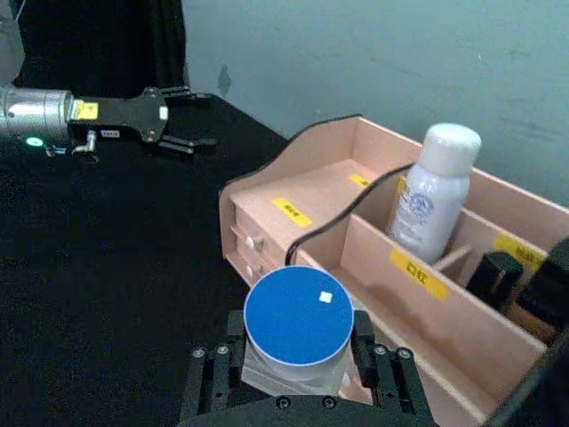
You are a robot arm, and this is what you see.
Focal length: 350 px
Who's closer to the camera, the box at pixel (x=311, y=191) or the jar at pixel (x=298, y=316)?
The jar.

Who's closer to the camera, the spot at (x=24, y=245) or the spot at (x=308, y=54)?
The spot at (x=24, y=245).

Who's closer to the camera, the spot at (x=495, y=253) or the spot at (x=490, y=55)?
The spot at (x=495, y=253).

